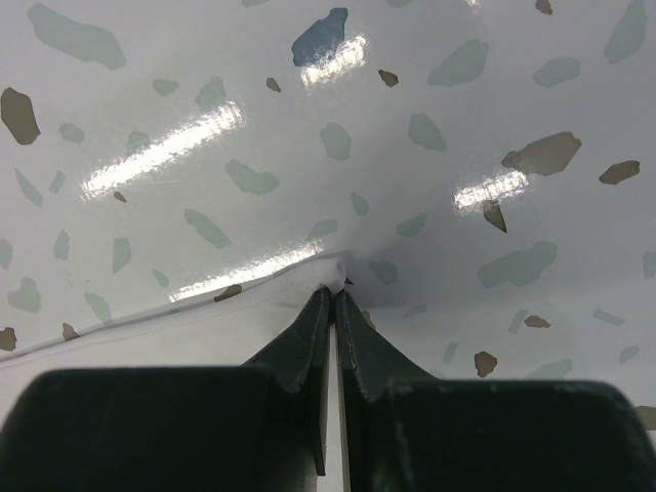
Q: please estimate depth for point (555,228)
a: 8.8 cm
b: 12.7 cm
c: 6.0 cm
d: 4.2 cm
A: b
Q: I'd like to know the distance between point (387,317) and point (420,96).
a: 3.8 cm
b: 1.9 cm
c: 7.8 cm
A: c
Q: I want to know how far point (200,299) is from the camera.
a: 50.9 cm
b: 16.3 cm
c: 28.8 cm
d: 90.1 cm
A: b
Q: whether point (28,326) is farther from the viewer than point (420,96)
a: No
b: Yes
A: b
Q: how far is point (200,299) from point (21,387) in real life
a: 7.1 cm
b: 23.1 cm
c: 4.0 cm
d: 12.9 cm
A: d
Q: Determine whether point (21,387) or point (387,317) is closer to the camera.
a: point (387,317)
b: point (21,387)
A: a
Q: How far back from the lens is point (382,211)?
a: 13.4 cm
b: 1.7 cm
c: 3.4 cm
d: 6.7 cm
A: a
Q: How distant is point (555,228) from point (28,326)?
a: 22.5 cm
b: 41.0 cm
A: a
